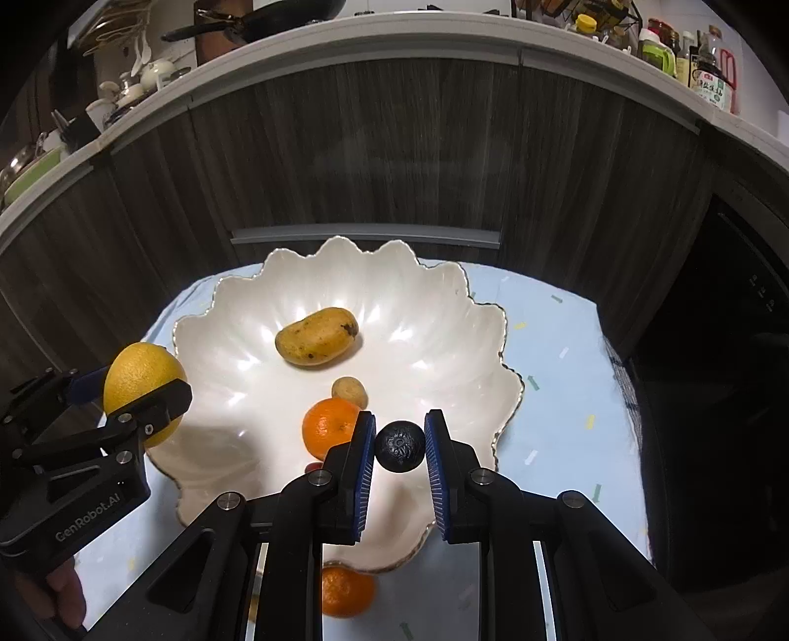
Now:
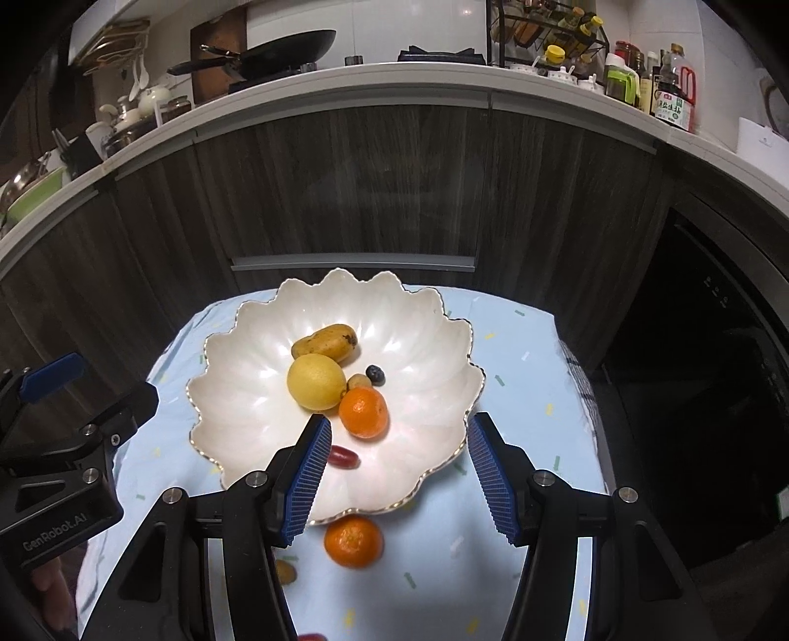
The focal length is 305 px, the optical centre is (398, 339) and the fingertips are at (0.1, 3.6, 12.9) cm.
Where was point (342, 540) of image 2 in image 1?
[324, 589]
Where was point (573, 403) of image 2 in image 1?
[618, 415]
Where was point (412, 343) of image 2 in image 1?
[427, 332]
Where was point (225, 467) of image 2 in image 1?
[183, 482]
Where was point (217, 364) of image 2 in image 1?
[188, 351]
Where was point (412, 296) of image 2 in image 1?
[428, 272]
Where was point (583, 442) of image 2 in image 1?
[628, 466]
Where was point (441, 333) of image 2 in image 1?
[464, 320]
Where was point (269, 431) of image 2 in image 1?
[246, 436]
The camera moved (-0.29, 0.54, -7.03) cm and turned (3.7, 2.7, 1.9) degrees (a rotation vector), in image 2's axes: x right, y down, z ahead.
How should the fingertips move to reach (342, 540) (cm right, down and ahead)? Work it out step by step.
Same point in image 1: (324, 589)
Lens distortion: too large to triangulate
Estimated depth ≈ 18.6 cm
Right of the camera ≈ -4.2 cm
Down from the camera ≈ 14.8 cm
Offset = (right, down, depth) − fingertips = (-4.2, 14.8, 18.6) − (0.1, 3.6, 12.9) = (-4.3, 11.2, 5.7) cm
Between the fingers? no
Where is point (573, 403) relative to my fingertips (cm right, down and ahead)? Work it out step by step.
Same point in image 1: (618, 415)
Lens distortion: too large to triangulate
Estimated depth ≈ 28.3 cm
Right of the camera ≈ 18.7 cm
Down from the camera ≈ 6.8 cm
Offset = (right, down, depth) − fingertips = (18.7, 6.8, 28.3) − (0.1, 3.6, 12.9) = (18.6, 3.2, 15.4) cm
Between the fingers? no
